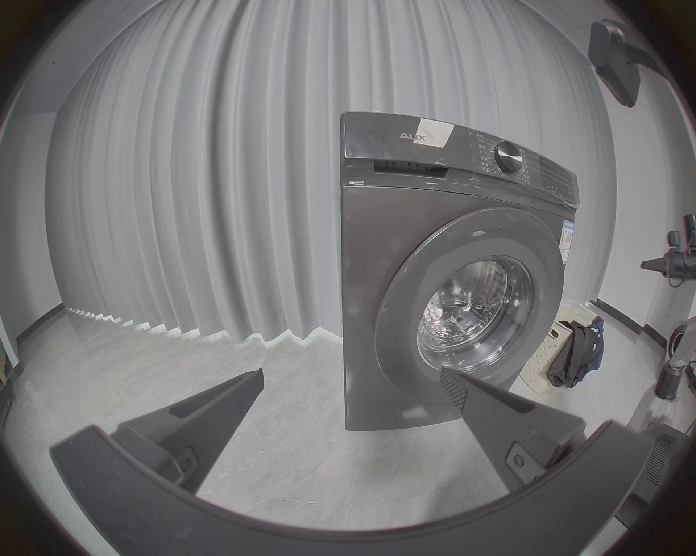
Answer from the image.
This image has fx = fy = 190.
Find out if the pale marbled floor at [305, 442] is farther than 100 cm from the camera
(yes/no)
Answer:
No
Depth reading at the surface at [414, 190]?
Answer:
27.1 cm
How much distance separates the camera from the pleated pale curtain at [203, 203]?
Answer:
68.7 cm
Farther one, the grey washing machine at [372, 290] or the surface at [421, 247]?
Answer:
The grey washing machine at [372, 290]
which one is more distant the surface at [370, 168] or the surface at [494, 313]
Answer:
The surface at [494, 313]
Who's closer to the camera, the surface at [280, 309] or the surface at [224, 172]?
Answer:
The surface at [224, 172]
